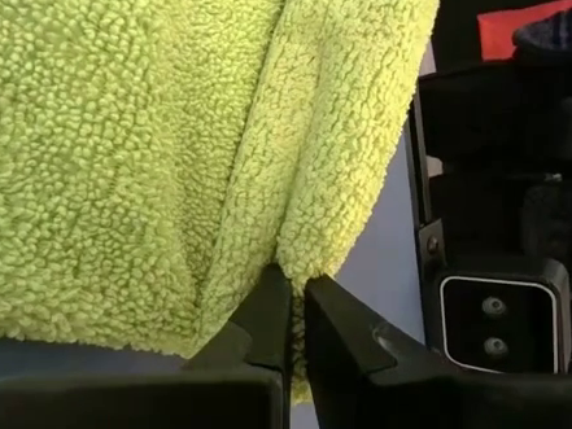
- Estimate the distance between the camera and the towel at (284, 244).
(A) 26.6 cm
(B) 17.1 cm
(C) 11.0 cm
(D) 7.1 cm
- C
- In this picture, how far from the camera is the surface at (145, 48)?
(A) 3.0 cm
(B) 10.0 cm
(C) 1.6 cm
(D) 5.5 cm
- B
- Need depth of the surface at (346, 77) from the camera.
(A) 5.4 cm
(B) 2.5 cm
(C) 11.6 cm
(D) 24.9 cm
- C
- Distance, the towel at (284, 244) to the surface at (346, 77)?
(A) 4.9 cm
(B) 8.6 cm
- A
- What's the spatial distance between the surface at (453, 345) and the surface at (152, 82)?
(A) 19.8 cm
(B) 5.8 cm
(C) 3.1 cm
(D) 10.7 cm
- A
